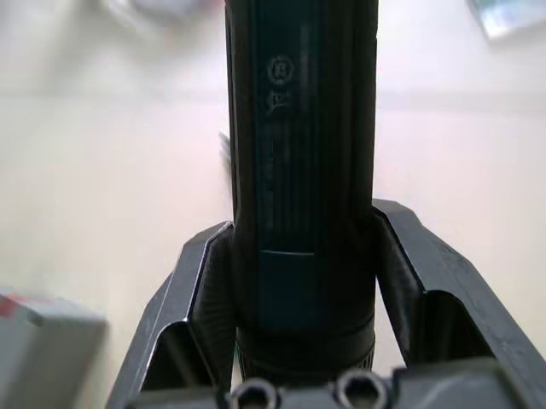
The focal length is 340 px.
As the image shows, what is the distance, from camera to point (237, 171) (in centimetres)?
7.5

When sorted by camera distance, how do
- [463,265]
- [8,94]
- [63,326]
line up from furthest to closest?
[8,94], [63,326], [463,265]

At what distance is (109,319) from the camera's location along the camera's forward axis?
22.8 cm

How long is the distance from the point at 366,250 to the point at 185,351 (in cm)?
4.5

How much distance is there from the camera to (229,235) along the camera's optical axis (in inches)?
3.34

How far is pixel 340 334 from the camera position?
0.262 ft

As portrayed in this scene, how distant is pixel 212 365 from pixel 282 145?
0.152 feet

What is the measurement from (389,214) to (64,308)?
0.764ft

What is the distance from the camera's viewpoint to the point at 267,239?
0.07 m

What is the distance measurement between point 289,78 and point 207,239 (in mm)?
41

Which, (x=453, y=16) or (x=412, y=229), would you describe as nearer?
(x=412, y=229)

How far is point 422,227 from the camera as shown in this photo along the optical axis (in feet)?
0.23

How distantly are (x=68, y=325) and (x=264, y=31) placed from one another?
0.22 meters

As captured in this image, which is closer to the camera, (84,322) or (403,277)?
(403,277)

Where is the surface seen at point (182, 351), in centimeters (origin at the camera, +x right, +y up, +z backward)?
(-1.7, -2.8, -6.2)

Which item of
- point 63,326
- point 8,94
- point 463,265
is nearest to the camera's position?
point 463,265

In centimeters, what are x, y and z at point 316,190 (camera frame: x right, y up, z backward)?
(0.9, 0.2, -7.1)

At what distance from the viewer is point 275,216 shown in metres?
0.07

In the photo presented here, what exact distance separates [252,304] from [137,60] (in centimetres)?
30.9

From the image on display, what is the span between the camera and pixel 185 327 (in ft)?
0.20

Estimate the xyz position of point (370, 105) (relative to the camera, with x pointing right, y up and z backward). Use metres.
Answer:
(0.021, 0.021, -0.071)

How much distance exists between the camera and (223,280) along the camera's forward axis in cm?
7.8

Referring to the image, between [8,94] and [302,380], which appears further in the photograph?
[8,94]
